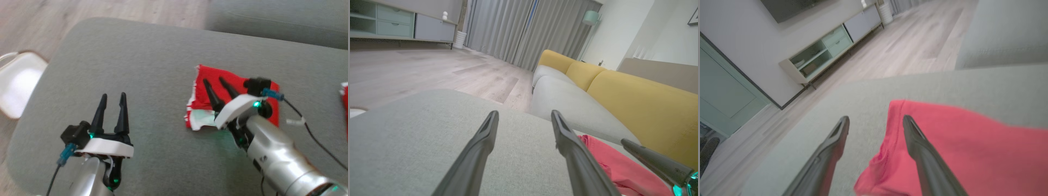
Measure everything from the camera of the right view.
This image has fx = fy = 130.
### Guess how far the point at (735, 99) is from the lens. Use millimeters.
Around 2058 mm

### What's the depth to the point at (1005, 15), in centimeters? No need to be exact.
Around 36 cm

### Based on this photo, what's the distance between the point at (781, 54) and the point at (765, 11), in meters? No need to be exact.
Around 0.52 m

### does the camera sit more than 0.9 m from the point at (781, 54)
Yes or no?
Yes

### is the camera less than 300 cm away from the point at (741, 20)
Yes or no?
Yes

